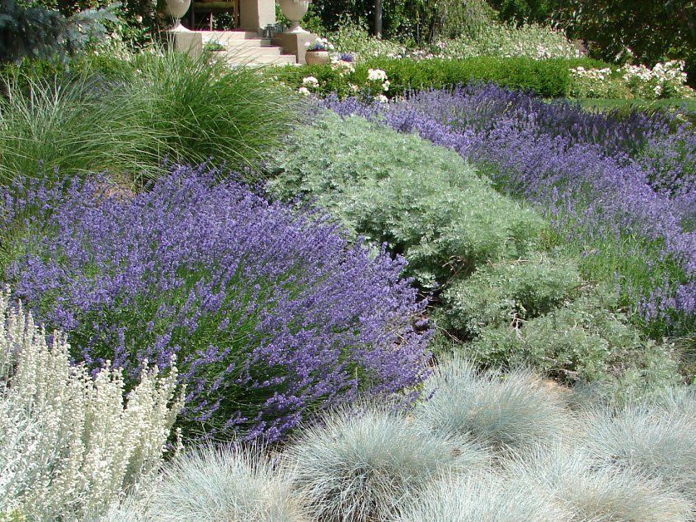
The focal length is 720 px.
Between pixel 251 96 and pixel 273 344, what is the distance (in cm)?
324

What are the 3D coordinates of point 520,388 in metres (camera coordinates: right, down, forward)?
(0.74, 0.55, 3.06)

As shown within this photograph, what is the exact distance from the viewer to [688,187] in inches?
217

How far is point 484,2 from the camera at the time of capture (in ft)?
69.9

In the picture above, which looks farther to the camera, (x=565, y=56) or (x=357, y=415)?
(x=565, y=56)

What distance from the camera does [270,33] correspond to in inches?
610

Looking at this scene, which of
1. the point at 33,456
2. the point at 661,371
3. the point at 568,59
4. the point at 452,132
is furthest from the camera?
the point at 568,59

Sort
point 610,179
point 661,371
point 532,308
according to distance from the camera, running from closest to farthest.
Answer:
point 661,371, point 532,308, point 610,179

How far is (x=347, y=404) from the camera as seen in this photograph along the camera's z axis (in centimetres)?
293

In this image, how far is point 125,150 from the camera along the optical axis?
15.6 feet

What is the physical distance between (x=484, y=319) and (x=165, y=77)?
10.4 feet

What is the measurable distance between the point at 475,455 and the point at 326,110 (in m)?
3.77

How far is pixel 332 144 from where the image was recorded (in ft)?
17.0

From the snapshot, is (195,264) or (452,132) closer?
(195,264)

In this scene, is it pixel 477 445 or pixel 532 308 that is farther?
pixel 532 308

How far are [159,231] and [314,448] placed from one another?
1.32m

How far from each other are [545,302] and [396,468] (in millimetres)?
1656

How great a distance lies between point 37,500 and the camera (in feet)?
6.65

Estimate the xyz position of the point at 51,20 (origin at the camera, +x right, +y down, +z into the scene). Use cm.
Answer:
(-197, -160, 490)

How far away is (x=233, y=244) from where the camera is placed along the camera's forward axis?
128 inches

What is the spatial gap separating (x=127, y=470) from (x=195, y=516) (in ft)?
0.86

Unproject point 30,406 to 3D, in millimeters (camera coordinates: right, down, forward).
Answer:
(-1029, 471, 2385)

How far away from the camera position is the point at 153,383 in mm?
2376
